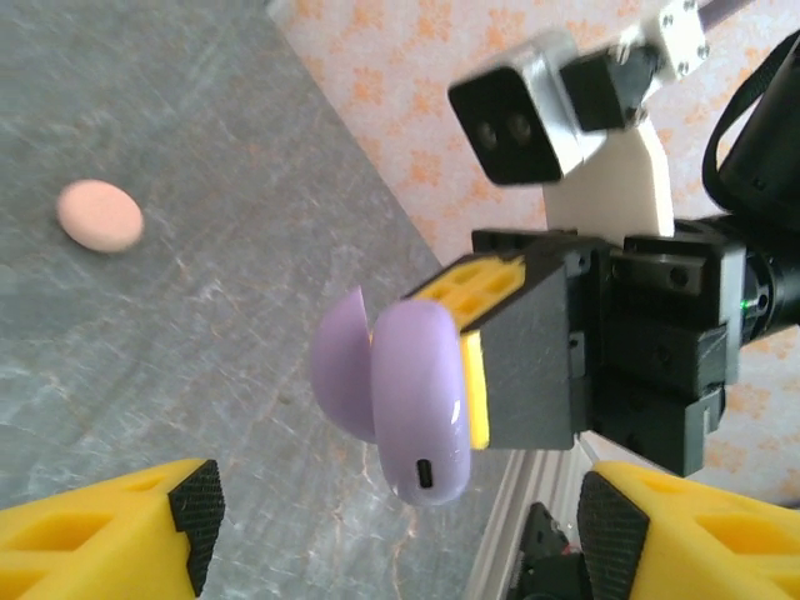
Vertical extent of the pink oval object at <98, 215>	21 millimeters.
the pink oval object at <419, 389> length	44 millimeters.
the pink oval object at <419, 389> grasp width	19 millimeters.
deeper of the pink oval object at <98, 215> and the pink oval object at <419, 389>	The pink oval object at <98, 215>.
